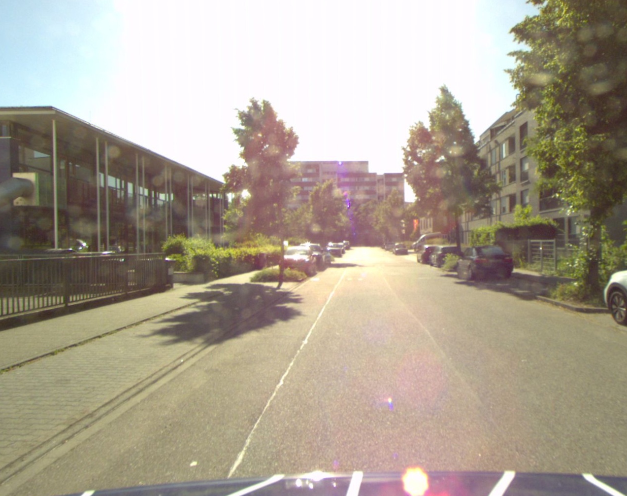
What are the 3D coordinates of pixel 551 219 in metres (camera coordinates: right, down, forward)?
(18.40, -2.20, 32.62)

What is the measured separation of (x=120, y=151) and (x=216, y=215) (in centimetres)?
1686

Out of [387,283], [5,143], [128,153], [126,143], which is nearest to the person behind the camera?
[387,283]

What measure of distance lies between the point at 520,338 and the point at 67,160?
23.5 m

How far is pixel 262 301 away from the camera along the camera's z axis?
13.5 meters

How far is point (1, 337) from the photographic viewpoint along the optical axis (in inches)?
337

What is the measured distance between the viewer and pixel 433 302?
12.6 metres

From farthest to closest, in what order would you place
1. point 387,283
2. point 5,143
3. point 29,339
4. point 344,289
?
1. point 5,143
2. point 387,283
3. point 344,289
4. point 29,339

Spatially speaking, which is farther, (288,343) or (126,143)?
(126,143)

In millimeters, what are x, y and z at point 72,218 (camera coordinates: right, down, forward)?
(-13461, -1660, 27102)

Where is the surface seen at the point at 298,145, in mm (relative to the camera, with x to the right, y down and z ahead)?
(-500, -4485, 19774)

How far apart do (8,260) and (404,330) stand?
14.1 m

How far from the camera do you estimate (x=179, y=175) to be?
35004 millimetres

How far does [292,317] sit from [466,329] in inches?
156

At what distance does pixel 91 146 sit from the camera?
967 inches

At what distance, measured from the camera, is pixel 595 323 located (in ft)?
29.1

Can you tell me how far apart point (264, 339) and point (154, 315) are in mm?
3693

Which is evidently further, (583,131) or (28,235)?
(28,235)

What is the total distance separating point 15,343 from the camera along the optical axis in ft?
26.3

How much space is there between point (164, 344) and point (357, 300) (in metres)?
6.33

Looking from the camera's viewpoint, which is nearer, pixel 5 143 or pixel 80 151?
pixel 5 143

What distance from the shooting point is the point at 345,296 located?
47.0ft

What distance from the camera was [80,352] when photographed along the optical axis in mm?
7443
